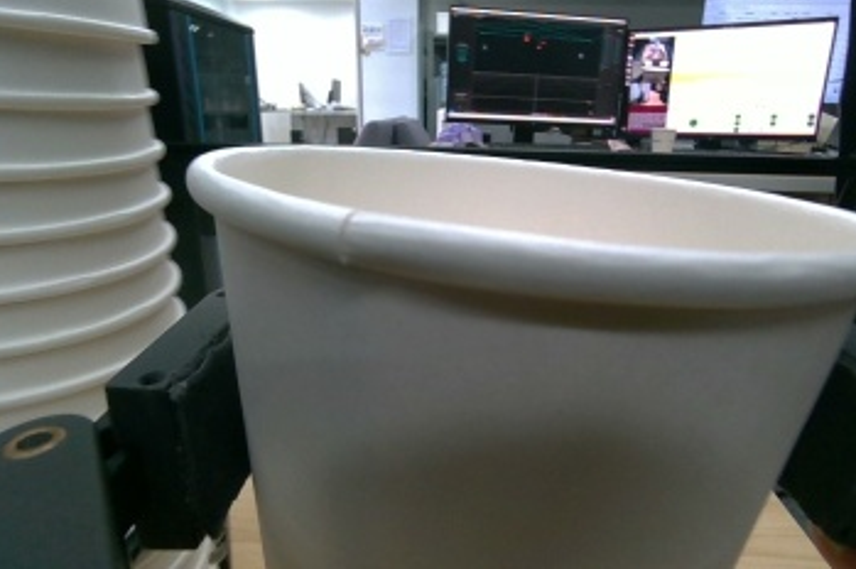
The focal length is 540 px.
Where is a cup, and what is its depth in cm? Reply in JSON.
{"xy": [535, 386], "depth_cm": 4.9}
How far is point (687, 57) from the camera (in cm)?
176.4
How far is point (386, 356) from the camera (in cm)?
5.0
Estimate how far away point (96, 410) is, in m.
0.150
